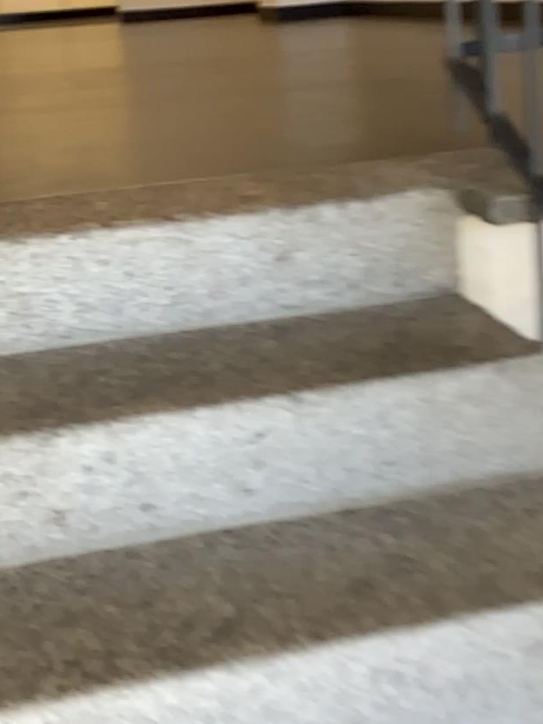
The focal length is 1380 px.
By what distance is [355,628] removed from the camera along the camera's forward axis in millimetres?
1389

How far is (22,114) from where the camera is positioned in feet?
10.2

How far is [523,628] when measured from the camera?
1397mm

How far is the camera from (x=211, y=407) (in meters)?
1.58

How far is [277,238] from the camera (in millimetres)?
1864

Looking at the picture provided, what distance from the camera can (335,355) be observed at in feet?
5.65

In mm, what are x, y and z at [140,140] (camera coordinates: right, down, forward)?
(-248, -418, 2580)

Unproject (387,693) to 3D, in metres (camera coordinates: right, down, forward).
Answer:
(0.11, 0.32, 1.38)

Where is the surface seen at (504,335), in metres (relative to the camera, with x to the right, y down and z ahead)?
(0.30, -0.03, 1.79)

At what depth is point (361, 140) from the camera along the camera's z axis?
7.94ft

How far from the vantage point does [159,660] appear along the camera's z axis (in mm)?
1348

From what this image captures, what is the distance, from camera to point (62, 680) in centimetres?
132
